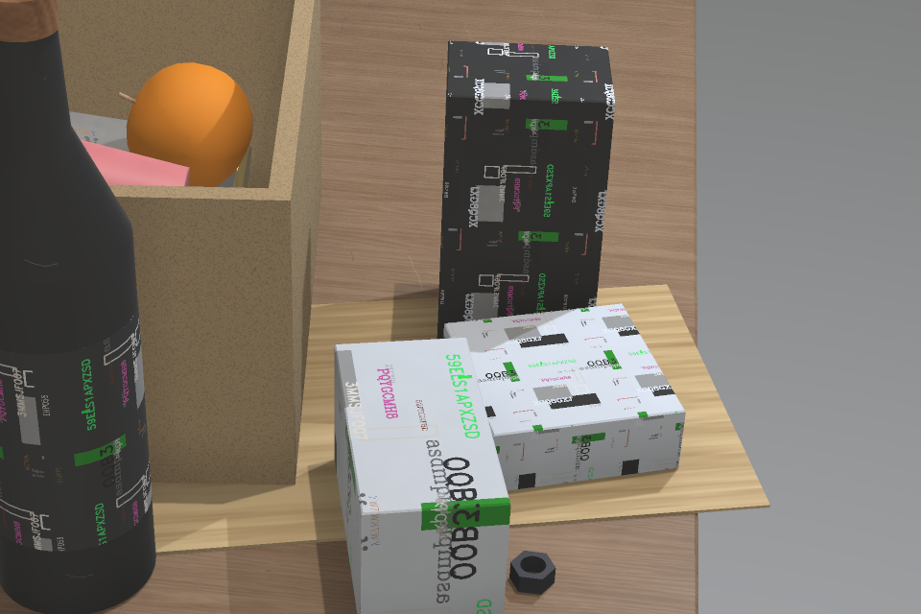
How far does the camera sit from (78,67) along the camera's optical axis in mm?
1126

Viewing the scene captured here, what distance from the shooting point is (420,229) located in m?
1.163

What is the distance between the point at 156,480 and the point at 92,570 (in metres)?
0.101

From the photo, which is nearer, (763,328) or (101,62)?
(101,62)

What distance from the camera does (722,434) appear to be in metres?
0.992

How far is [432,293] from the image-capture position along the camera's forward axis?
1101mm

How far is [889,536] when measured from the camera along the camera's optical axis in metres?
2.126

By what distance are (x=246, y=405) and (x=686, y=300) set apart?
315 mm

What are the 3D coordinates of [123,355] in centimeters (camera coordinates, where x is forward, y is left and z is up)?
(79.8, 14.8, -2.1)

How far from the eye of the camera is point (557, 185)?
38.91 inches

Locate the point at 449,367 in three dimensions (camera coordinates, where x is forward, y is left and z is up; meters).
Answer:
(0.906, 0.005, -0.030)

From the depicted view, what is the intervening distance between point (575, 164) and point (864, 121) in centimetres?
212.5

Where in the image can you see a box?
(523, 178)

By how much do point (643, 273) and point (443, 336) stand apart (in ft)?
0.576

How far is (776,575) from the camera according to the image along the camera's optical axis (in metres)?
2.063

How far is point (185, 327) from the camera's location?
2.908ft

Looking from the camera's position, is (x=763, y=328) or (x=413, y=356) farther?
(x=763, y=328)

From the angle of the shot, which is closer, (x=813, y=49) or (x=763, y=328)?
(x=763, y=328)
